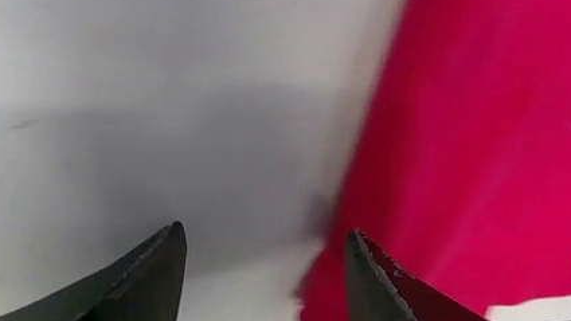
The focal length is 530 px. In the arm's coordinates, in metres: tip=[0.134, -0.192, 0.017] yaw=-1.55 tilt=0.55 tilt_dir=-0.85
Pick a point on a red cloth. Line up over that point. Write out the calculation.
Red cloth: pixel (535, 159)
Spot straight below the gripper: (250, 220)
Error right in the picture ≈ 0.112 m
Error up in the picture ≈ -0.002 m
Picture right, in the arm's axes = (cos(yaw), sin(yaw)) = (cos(-1.55), sin(-1.55)) = (0.021, -1.000)
Picture up, in the arm's axes = (-sin(yaw), cos(yaw)) = (1.000, 0.021)
Move = error right × picture right + error up × picture up = 0.112 × (0.021, -1.000) + (-0.002) × (1.000, 0.021) = (0.000, -0.112) m
Goal = tip + move = (0.134, -0.192) + (0.000, -0.112) = (0.134, -0.304) m
Length of the move = √(0.000² + (-0.112)²) = 0.112 m
Lined up before moving (within 0.02 m)? 0.112 ≥ 0.02, so no
